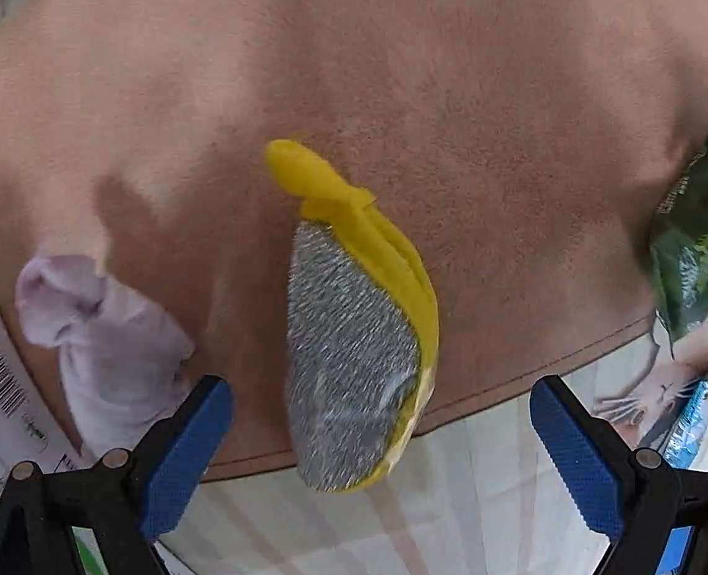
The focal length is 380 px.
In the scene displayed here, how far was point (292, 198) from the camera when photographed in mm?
108

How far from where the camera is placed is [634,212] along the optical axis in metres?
0.12

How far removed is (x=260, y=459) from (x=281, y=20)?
157mm

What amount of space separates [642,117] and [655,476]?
0.13m

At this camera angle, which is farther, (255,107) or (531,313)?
(531,313)

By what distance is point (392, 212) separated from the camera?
0.11 m

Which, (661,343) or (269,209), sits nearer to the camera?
(269,209)

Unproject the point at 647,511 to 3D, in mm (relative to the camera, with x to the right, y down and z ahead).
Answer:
(55, 45, 47)

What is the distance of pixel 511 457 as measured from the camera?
16.0 centimetres

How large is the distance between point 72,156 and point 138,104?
0.03 m

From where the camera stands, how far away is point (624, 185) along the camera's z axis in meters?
0.12

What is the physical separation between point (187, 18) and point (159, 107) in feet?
0.10

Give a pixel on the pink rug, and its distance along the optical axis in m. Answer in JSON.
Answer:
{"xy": [376, 34], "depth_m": 0.093}

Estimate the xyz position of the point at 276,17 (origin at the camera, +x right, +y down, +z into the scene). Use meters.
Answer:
(-0.024, -0.078, 0.088)

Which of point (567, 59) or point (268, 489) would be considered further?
point (268, 489)

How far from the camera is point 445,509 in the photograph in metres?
0.17

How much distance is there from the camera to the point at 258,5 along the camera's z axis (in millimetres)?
86

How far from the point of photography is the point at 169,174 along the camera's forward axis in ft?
0.33

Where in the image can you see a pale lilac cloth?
(104, 336)
